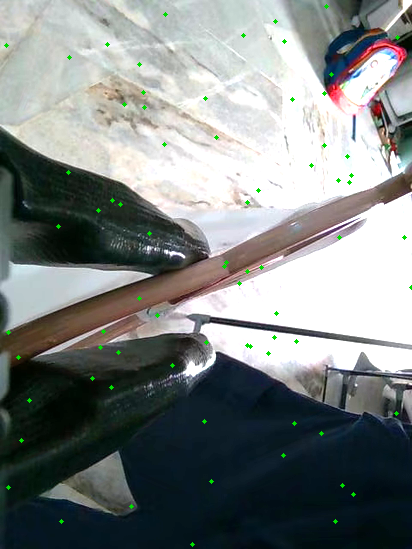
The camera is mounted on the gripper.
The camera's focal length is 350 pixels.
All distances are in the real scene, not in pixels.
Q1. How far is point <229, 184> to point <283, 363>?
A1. 0.655 metres

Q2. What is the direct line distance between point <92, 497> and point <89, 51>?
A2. 1.070 metres

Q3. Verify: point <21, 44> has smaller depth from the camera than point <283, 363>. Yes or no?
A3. yes

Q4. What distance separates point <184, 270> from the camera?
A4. 0.086 metres

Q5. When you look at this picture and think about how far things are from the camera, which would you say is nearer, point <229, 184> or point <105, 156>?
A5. point <105, 156>

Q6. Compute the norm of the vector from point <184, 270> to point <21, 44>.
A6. 0.939 metres

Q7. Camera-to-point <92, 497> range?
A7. 0.805 metres

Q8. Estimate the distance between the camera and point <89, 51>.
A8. 0.862 metres

